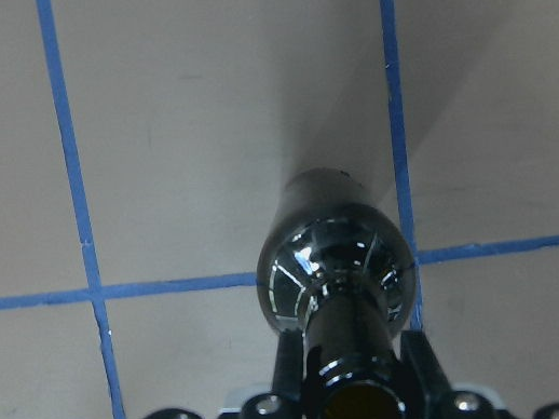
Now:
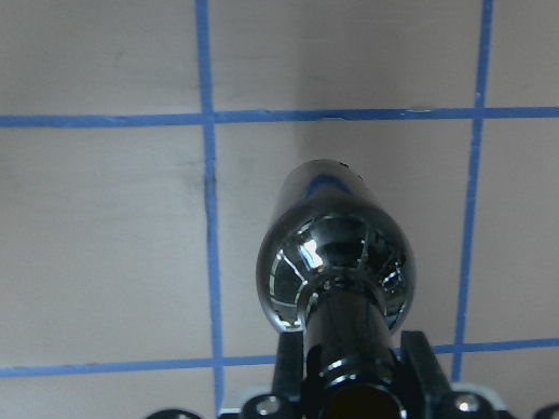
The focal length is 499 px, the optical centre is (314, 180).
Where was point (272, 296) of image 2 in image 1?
moved
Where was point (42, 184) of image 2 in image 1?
[234, 349]
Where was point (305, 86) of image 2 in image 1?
[519, 214]
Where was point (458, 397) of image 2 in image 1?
on the gripper
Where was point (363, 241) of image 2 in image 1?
moved
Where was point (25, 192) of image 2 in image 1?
[216, 360]
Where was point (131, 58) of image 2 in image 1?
hidden
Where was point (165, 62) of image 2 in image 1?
hidden
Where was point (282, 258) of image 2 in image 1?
moved
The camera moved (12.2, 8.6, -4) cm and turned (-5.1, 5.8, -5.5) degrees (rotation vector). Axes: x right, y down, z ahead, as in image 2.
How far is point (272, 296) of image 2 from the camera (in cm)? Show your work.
Match in image 1: it moved, so can't triangulate
Estimated depth ≈ 21.8 cm
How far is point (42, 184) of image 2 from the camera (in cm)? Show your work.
Match in image 1: (234, 349)
Lens distortion: small
Corrected for the turn = (234, 349) rotated by (5.1, -5.8, 5.5) degrees = (170, 293)
Parallax in x = 170 - 42 = 128 px
Pixels from centre = 170 - 314 = -144 px
Depth = (focal length · move right - pixels from centre · move ahead) / parallax = (499 · 12.2 - (-144) · (-4)) / 128 = (6087.8 - 576) / 128 = 5511.8 / 128 = 43.1 cm
